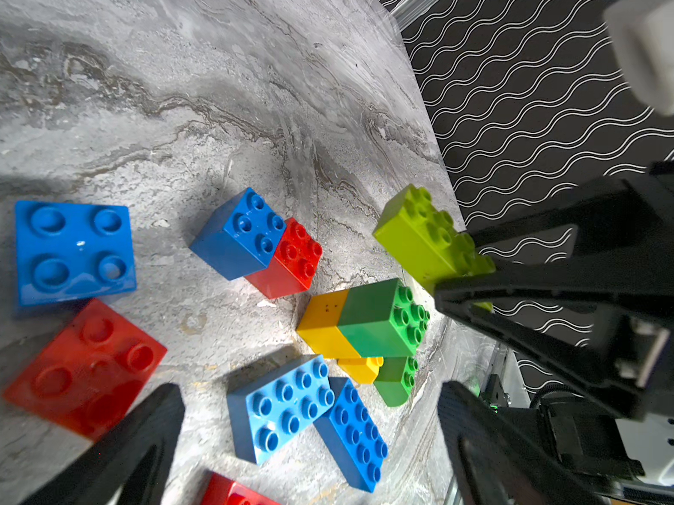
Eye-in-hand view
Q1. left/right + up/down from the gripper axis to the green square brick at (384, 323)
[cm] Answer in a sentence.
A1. Aligning the claw with the green square brick at (384, 323) in gripper coordinates takes 4.0 centimetres to the right and 2.6 centimetres down.

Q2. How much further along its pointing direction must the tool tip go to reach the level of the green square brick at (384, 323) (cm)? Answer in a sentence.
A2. Measured along the approach axis, the fingertips are short of the green square brick at (384, 323) by 6.3 centimetres.

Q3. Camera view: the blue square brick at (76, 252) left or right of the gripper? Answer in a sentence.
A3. The lateral correction needed for the blue square brick at (76, 252) is to the left.

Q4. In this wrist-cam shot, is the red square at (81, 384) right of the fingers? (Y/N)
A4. N.

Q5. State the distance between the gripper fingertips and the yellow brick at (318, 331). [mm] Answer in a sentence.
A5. Right now, the yellow brick at (318, 331) is 101 millimetres from the gripper tips.

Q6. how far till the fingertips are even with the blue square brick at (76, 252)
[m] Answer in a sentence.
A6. The approach-axis offset between the TCP and the blue square brick at (76, 252) is 0.022 metres.

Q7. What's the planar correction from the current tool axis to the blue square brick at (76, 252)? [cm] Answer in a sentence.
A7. The alignment correction needed for the blue square brick at (76, 252) in gripper coordinates is 8.0 centimetres to the left and 4.0 centimetres up.

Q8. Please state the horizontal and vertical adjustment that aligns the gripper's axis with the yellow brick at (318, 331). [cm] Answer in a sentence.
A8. The alignment correction needed for the yellow brick at (318, 331) in the gripper frame is 0.3 centimetres to the right and 5.3 centimetres down.

